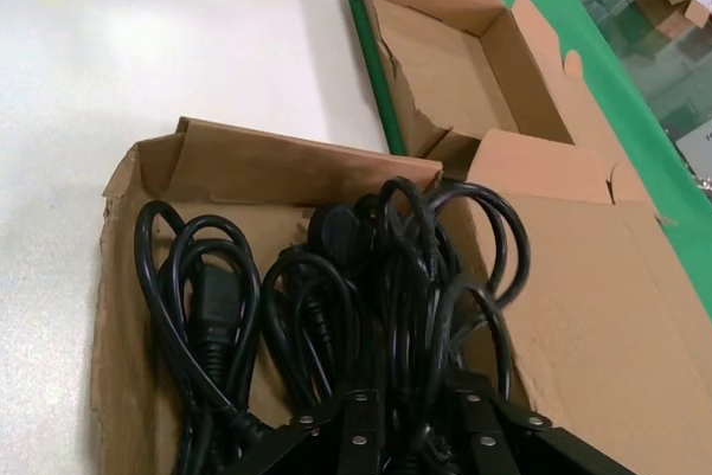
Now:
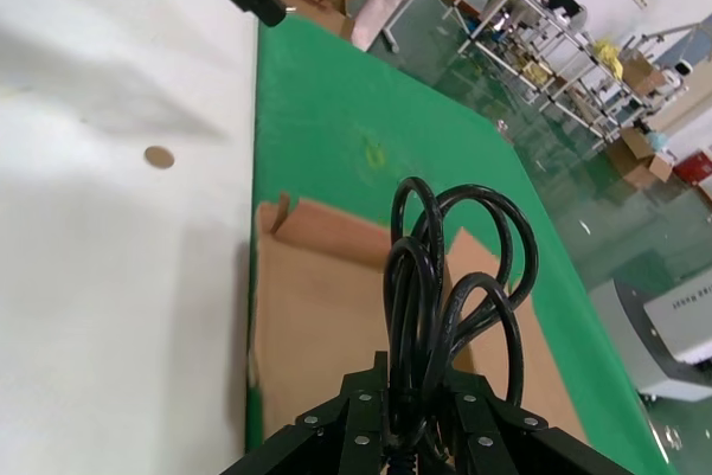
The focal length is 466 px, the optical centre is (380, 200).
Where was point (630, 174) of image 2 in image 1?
[664, 24]
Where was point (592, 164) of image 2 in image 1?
[622, 16]
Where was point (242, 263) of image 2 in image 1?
[345, 8]
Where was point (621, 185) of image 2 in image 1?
[653, 37]
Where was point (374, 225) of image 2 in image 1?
out of view
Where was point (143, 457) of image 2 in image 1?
[316, 112]
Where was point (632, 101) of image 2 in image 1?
out of view
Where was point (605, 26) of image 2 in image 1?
out of view
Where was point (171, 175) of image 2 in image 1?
out of view
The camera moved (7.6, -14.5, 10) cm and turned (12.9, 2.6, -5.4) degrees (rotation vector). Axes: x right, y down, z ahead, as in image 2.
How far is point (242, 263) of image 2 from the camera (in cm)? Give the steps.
Same point in image 1: (345, 8)
Lens distortion: small
With the camera's turn undone = (345, 8) rotated by (-12.9, -2.6, 5.4) degrees = (339, 118)
Parallax in y = 118 − 263 = -145 px
Pixels from centre = 118 − 200 = -82 px
Depth = (focal length × move down − pixels from centre × move ahead) / parallax = (466 × (-14.5) − (-82) × 10) / (-145) = (-6757 − (-820)) / (-145) = -5937 / (-145) = 40.9 cm
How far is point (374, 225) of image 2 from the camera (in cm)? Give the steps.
Same point in image 1: out of view, so can't triangulate
Depth by eye ≈ 44.7 cm
